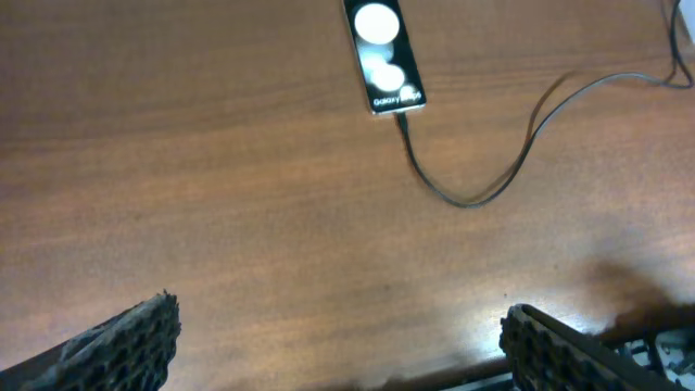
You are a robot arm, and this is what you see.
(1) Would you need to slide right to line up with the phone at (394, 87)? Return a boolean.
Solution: true
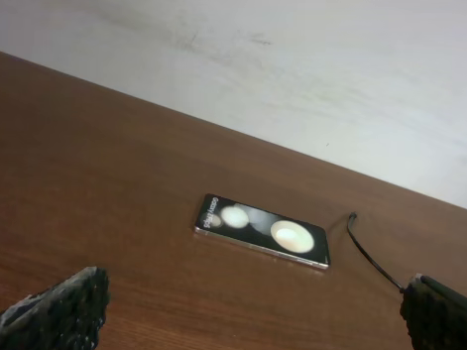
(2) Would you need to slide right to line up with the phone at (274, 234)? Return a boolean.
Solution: true
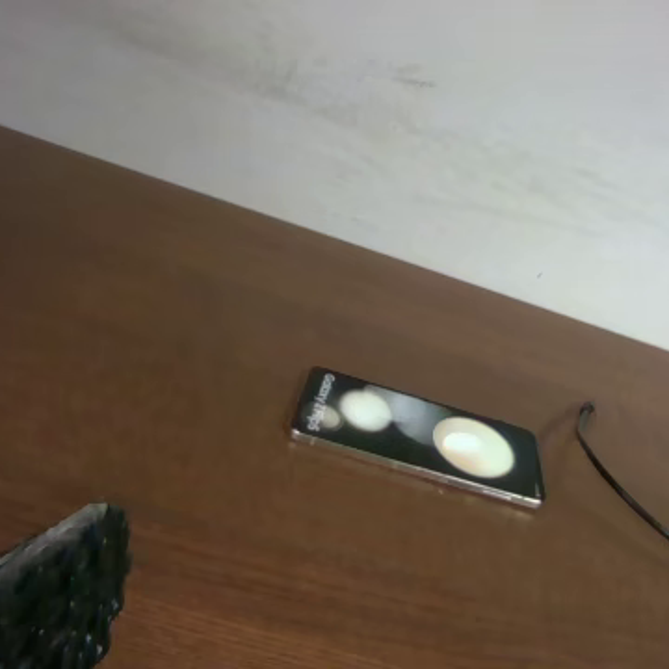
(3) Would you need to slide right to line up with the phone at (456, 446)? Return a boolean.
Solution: true
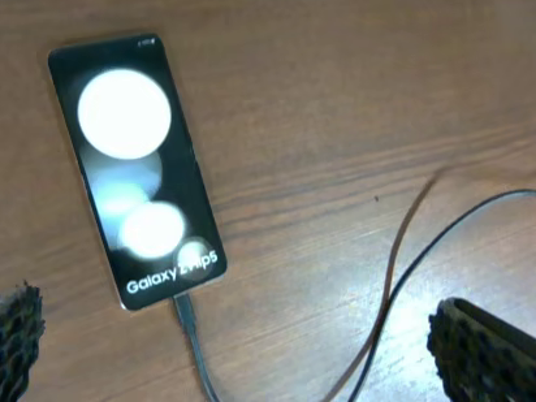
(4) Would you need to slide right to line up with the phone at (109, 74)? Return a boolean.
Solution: false
